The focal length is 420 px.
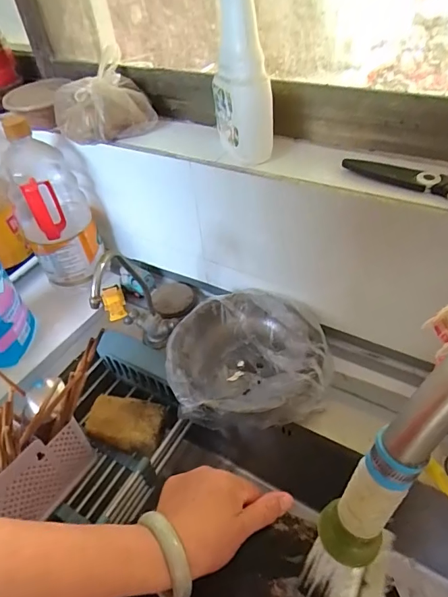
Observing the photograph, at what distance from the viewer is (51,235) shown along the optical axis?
68.1 centimetres

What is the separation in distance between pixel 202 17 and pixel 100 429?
21.51 inches

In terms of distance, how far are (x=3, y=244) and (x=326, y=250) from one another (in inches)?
23.48

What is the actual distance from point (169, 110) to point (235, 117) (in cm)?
20.0

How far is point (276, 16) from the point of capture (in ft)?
1.528

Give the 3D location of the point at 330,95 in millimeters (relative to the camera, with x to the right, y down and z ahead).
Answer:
(123, -236, 487)

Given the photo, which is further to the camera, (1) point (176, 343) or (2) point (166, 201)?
(2) point (166, 201)

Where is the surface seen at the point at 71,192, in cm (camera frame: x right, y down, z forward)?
(-26.3, -18.3, 72.3)

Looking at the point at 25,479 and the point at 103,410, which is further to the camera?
the point at 103,410

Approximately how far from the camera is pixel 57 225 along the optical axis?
2.223 ft

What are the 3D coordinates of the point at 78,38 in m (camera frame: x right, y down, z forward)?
(-0.244, -0.436, 0.704)

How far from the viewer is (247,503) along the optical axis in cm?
37.2

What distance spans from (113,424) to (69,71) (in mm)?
577

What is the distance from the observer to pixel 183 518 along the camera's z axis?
1.121 feet

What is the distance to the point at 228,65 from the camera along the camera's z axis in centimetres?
47.9

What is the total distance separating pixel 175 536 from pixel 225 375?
0.877 ft

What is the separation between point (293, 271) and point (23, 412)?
15.83 inches

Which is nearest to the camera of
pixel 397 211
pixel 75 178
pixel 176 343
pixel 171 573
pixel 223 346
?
pixel 171 573

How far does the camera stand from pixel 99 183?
706 mm

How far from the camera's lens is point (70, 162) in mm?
686

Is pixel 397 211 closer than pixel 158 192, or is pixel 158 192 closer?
pixel 397 211

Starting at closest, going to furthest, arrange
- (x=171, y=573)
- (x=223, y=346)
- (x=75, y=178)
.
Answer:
(x=171, y=573) < (x=223, y=346) < (x=75, y=178)

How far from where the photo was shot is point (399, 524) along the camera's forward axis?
0.541m
